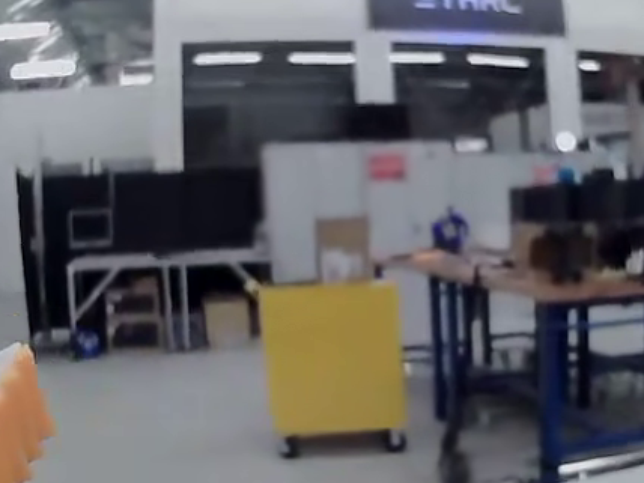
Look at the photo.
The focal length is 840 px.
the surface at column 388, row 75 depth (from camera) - 6.8m
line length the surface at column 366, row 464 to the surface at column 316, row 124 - 3.5m
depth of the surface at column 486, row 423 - 4.6m
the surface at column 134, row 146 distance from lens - 7.8m
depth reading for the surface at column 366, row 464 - 4.1m
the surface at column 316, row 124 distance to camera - 6.9m
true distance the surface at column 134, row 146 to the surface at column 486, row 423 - 4.6m
